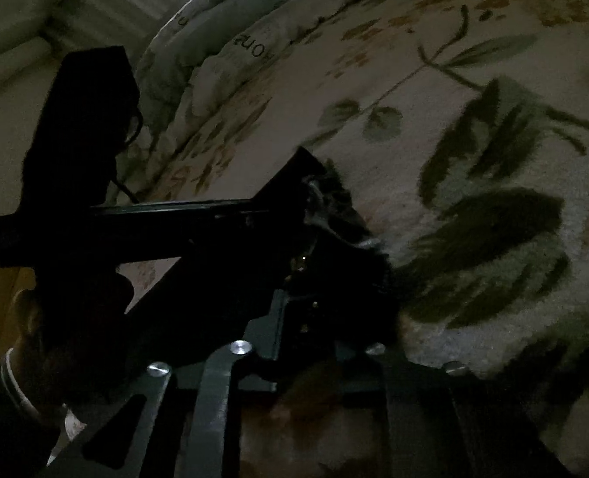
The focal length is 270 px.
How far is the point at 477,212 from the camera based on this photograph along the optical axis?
8.9 cm

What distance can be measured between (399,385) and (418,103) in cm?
15.2

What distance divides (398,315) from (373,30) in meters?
0.31

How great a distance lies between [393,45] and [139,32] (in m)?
2.19

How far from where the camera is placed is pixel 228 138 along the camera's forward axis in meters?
0.38

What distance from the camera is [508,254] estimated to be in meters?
0.07

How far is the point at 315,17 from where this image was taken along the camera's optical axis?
1.241ft

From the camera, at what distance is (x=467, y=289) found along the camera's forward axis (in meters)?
0.08

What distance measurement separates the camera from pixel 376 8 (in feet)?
0.88

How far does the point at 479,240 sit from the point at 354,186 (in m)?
0.08

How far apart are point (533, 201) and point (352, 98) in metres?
0.17

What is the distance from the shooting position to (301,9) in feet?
1.23

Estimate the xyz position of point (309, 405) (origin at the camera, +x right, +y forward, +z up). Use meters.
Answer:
(0.006, 0.105, -0.075)

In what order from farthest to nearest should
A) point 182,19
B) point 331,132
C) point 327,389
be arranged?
1. point 182,19
2. point 331,132
3. point 327,389

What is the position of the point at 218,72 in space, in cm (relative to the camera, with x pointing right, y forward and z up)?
(-16.0, 46.1, 33.9)

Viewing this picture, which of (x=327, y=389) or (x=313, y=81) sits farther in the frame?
(x=313, y=81)

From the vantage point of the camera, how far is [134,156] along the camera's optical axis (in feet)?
1.99

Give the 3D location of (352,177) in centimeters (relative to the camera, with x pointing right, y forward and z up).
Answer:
(3.4, 15.4, 3.6)

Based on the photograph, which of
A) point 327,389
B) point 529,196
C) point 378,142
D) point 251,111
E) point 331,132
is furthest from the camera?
point 251,111

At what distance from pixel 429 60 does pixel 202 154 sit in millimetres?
395

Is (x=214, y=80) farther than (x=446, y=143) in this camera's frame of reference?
Yes

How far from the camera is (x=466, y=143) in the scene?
0.10m

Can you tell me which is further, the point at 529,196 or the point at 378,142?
the point at 378,142
